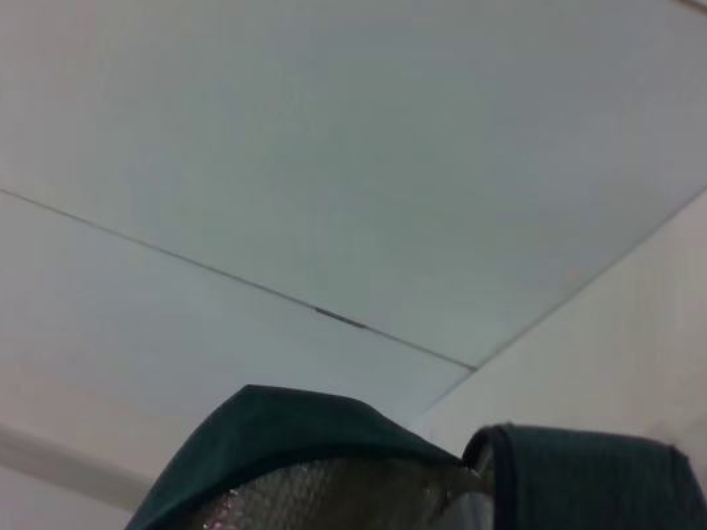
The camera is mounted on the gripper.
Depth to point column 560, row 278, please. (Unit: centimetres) Around 54.6 cm
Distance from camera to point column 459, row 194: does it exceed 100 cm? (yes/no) No
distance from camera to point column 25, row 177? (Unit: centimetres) Around 59.9 cm
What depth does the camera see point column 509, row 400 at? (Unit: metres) Around 0.605 m
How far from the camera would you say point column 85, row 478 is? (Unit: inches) Around 50.8 in
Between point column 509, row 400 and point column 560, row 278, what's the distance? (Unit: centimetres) Around 11.3 cm
